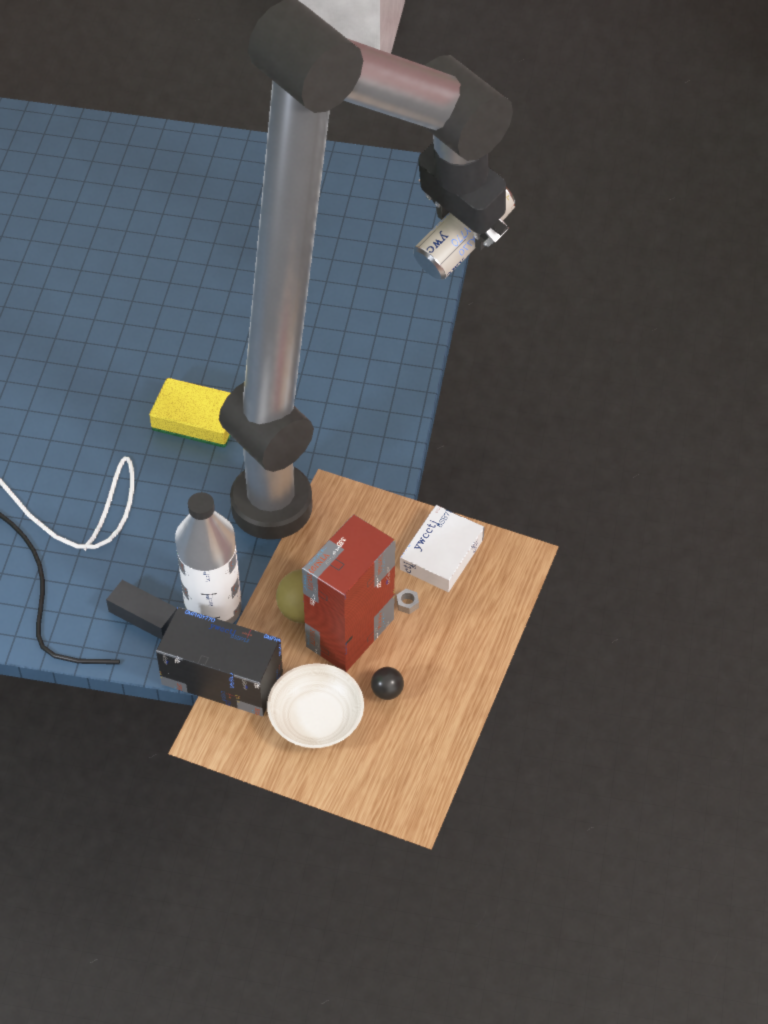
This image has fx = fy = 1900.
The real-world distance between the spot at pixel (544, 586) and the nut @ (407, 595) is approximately 0.8 meters.
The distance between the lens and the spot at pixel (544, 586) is 3.1 meters.
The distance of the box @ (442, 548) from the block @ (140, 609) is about 0.4 meters.
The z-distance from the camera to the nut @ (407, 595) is 2.4 meters.
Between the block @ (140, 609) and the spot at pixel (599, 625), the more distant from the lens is the spot at pixel (599, 625).
